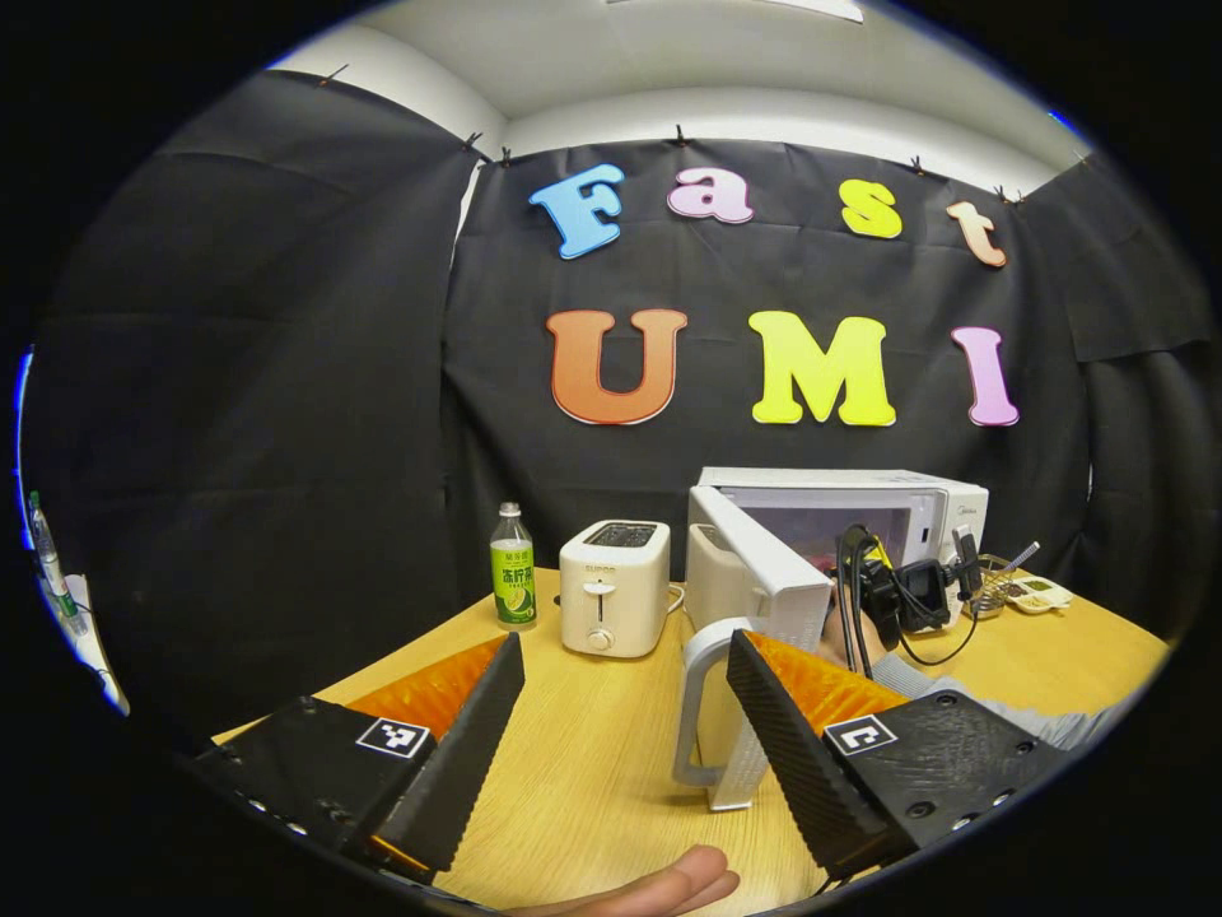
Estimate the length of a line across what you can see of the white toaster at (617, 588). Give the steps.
Real span ≈ 12.7 cm
Edges: (560, 588), (667, 588)
Span in the image = 667 − 560 = 107 px
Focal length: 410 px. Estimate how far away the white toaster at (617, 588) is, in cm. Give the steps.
Distance from the camera = focal length × real span ÷ span in the image = 410 × 12.7 ÷ 107 = 48.7 cm
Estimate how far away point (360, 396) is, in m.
0.68
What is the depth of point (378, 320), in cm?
69.8
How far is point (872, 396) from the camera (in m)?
0.83
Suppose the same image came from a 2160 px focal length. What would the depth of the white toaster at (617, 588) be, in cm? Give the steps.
Distance from the camera = focal length × real span ÷ span in the image = 2160 × 12.7 ÷ 107 = 256.4 cm
